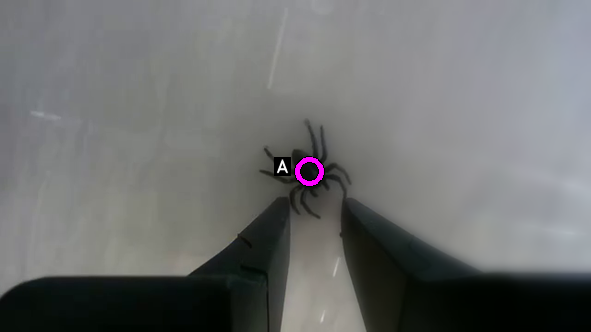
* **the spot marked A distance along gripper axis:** 0.005 meters
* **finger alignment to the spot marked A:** left: 0.005 meters / up: 0.016 meters
